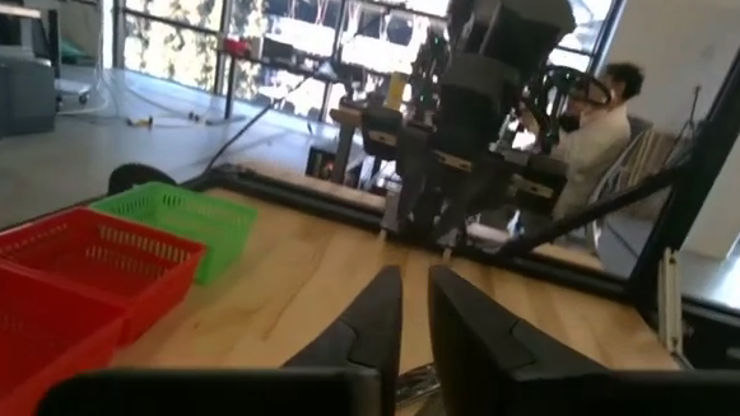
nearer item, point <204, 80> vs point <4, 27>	point <4, 27>
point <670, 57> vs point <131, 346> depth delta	2.97 m
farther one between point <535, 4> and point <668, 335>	point <668, 335>
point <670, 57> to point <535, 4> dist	3.98 m
